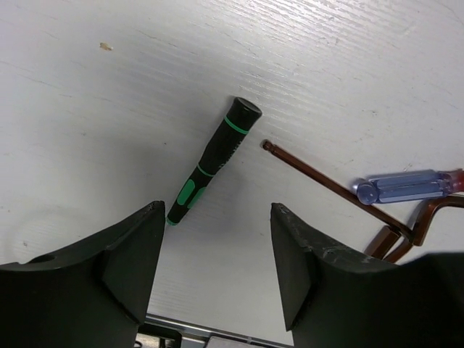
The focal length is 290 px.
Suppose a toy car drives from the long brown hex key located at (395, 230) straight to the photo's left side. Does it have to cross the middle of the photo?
yes

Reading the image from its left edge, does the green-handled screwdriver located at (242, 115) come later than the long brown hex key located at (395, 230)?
no

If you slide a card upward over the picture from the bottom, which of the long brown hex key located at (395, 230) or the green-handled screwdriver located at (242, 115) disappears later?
the green-handled screwdriver

